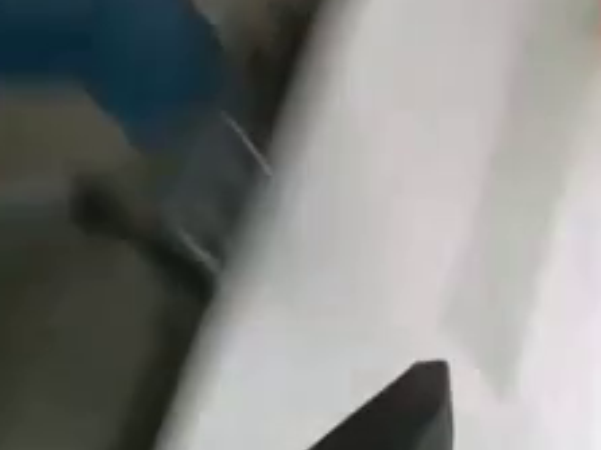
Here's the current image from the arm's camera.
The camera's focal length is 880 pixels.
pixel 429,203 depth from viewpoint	32.1 centimeters.
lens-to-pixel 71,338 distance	119.2 centimeters.
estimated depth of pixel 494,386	29.3 centimeters.
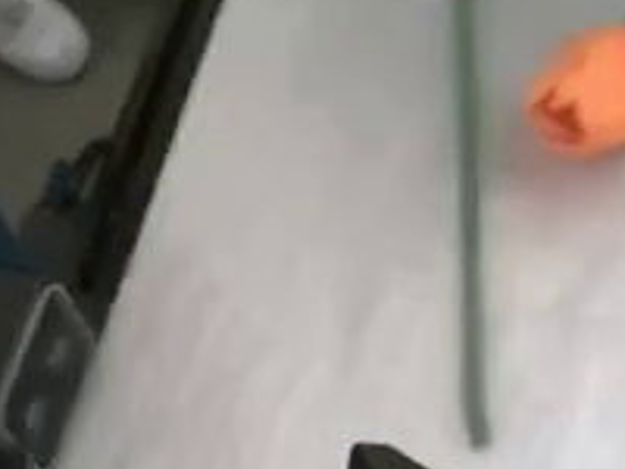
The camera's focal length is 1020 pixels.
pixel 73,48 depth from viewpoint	126.9 centimeters.
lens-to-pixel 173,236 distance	31.2 centimeters.
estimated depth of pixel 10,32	124.2 centimeters.
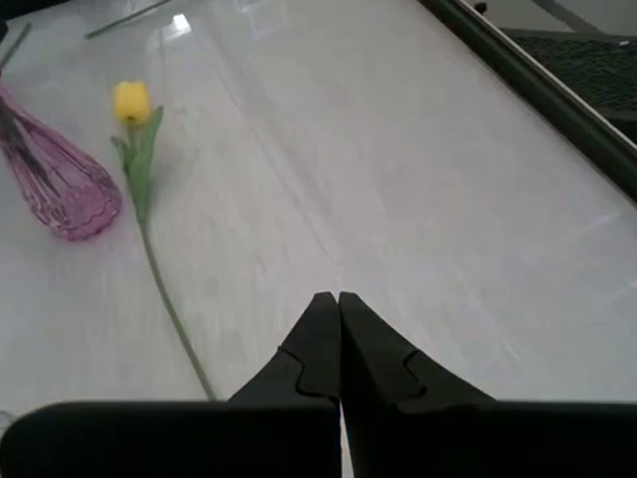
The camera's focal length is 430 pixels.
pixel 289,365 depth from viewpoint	6.7 centimeters.
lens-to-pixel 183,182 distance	39.9 centimeters.
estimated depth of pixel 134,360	30.9 centimeters.
